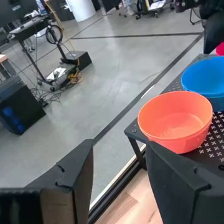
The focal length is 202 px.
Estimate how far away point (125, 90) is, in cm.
243.1
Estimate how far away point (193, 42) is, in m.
2.741
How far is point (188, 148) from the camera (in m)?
0.314
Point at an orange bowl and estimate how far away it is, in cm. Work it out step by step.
Location: (177, 121)
Edge pixels: (145, 103), (207, 133)
Apparent size = sqrt((207 - 145)**2 + (133 - 103)**2) = 69 px
True size ~ 11.6 cm
Distance = focal length * true size / apparent size = 202 * 11.6 / 69 = 34.0 cm
